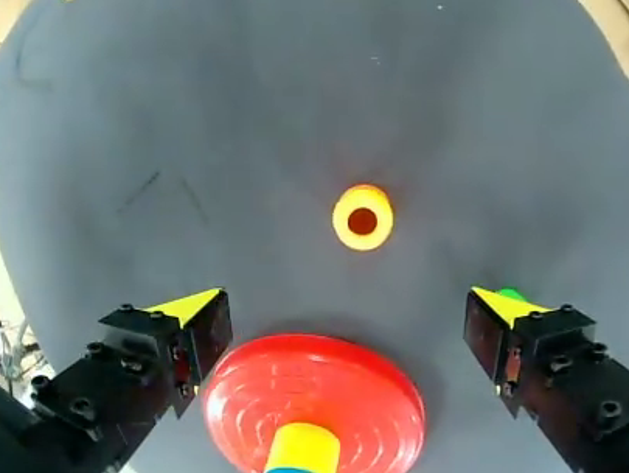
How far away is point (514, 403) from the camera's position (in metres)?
0.07

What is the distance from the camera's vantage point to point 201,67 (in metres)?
0.20

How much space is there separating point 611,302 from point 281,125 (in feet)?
0.92

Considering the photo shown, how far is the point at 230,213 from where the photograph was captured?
21.4 centimetres

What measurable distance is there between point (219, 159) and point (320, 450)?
20.4cm

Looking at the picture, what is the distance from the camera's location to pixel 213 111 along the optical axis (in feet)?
0.67

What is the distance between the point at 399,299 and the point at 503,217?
84mm

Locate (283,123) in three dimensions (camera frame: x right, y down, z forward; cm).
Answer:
(-2.1, -7.0, 19.7)

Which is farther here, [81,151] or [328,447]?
[81,151]

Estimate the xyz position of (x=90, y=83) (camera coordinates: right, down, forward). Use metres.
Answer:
(-0.209, -0.123, 0.223)

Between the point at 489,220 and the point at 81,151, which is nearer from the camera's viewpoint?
the point at 489,220

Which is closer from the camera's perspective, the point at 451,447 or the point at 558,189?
the point at 558,189

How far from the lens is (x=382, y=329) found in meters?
0.21

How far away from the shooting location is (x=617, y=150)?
0.15 meters

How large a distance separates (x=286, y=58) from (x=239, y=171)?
0.08 metres

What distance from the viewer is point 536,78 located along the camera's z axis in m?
0.16

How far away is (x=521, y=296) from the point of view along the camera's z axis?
18.7 cm

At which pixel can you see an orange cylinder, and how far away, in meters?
(362, 218), 0.151 meters
